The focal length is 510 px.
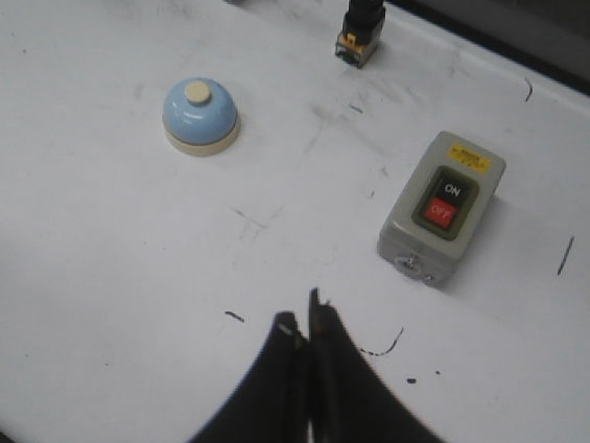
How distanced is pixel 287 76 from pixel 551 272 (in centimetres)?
27.4

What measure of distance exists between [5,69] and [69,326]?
24.3 centimetres

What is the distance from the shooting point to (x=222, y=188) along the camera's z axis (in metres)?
0.411

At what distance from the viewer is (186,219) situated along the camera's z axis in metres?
0.397

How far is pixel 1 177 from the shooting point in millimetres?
401

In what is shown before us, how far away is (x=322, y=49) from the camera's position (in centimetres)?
48.1

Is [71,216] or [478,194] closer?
[478,194]

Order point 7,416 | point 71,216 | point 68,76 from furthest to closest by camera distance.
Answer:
point 68,76
point 71,216
point 7,416

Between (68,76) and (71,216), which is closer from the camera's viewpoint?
(71,216)

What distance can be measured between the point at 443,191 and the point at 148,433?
0.250m

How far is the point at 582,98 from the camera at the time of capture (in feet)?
1.550

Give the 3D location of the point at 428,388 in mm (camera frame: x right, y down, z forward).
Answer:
(91, 113, 354)

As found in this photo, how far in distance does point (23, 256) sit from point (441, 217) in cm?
29.7

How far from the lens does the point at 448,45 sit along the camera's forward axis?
49.1 cm

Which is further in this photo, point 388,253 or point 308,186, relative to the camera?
point 308,186

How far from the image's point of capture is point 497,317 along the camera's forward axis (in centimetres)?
37.9

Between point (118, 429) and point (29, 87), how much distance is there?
0.292m

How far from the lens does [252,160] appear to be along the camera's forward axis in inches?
16.70

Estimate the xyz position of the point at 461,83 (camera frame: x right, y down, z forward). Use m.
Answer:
(0.153, -0.128, 0.473)

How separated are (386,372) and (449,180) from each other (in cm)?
14.1

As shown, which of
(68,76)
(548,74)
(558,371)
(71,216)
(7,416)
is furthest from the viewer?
(548,74)

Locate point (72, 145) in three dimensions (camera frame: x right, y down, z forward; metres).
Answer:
(-0.180, -0.061, 0.418)

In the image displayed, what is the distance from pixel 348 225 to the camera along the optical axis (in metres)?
0.404
